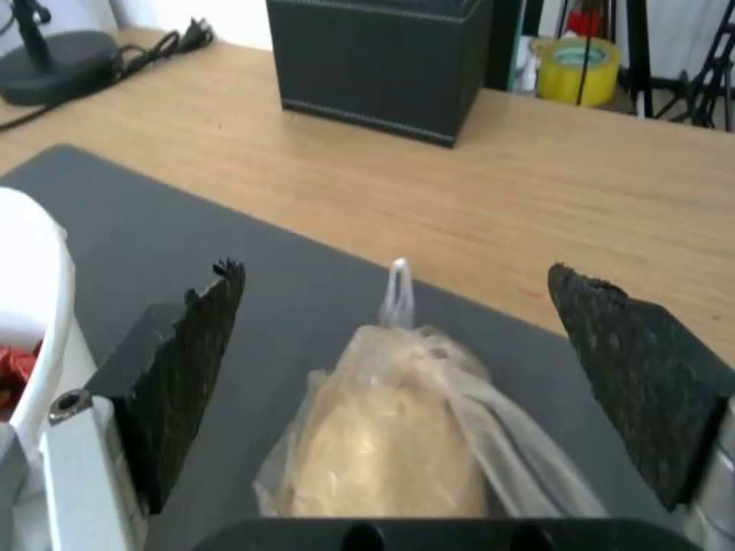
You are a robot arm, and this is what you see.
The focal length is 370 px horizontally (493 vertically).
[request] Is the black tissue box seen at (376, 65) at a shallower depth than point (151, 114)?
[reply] yes
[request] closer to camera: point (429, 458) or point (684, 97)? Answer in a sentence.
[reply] I'd say point (429, 458).
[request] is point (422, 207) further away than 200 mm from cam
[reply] yes
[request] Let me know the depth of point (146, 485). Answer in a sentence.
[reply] I'd say 75 mm.
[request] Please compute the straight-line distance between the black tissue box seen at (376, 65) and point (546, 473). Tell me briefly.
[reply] Roughly 274 mm in a straight line.
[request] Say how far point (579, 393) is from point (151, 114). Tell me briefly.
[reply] 471 mm
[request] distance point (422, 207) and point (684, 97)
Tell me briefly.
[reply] Approximately 2110 mm.
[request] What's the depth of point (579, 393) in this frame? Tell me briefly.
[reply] Roughly 201 mm.
